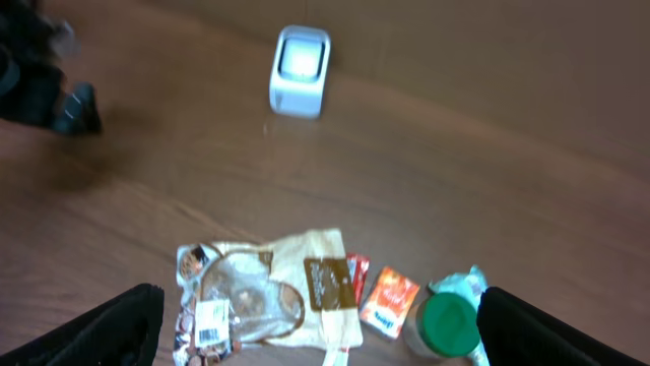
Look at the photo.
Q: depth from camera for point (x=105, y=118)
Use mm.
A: Roughly 564 millimetres from the viewpoint.
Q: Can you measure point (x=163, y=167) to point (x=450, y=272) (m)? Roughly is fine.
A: Estimated: 0.46 metres.
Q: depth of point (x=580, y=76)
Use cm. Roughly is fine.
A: Approximately 48 centimetres.
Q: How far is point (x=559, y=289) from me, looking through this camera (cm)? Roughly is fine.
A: Its depth is about 46 centimetres.
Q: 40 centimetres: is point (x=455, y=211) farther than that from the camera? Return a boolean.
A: true
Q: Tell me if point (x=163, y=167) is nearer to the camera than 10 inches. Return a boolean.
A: false
